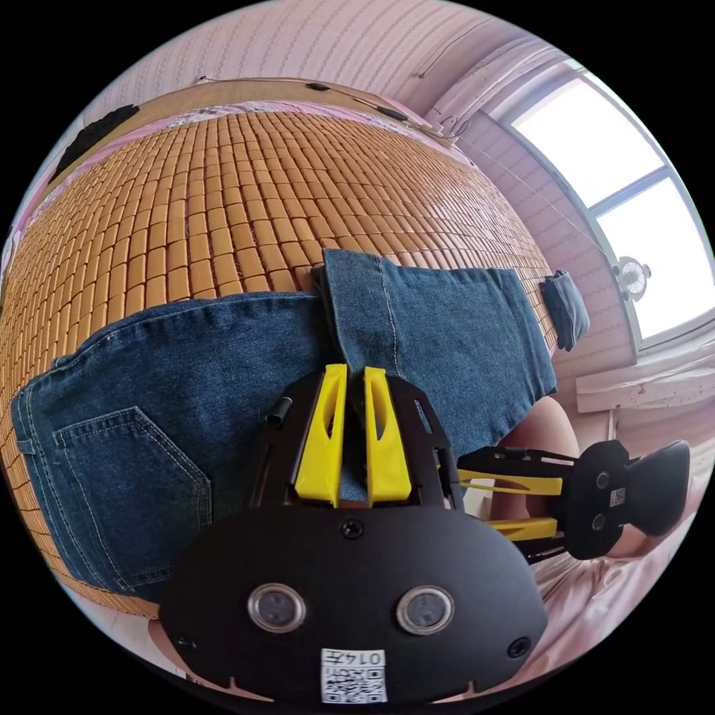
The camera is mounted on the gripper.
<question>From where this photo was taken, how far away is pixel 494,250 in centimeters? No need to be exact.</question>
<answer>44 cm.</answer>
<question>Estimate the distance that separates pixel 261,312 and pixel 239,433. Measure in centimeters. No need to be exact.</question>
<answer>10 cm.</answer>
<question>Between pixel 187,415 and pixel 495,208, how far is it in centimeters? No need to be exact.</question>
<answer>105 cm.</answer>
